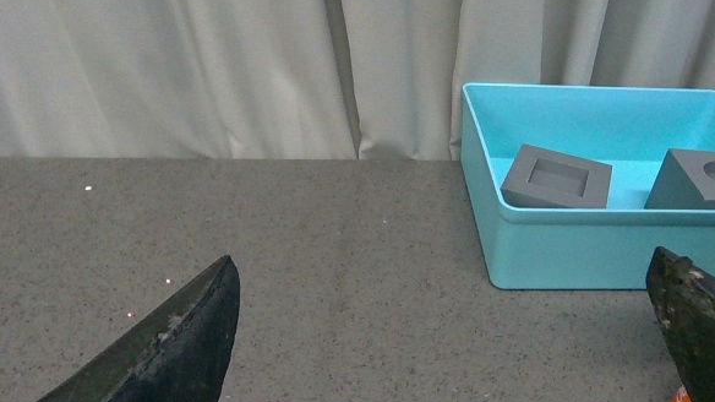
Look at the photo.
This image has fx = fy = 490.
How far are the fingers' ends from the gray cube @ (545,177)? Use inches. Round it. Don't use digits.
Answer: Sixteen inches.
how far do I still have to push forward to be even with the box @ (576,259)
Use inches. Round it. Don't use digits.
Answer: Ten inches.
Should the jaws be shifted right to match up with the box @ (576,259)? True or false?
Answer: True.
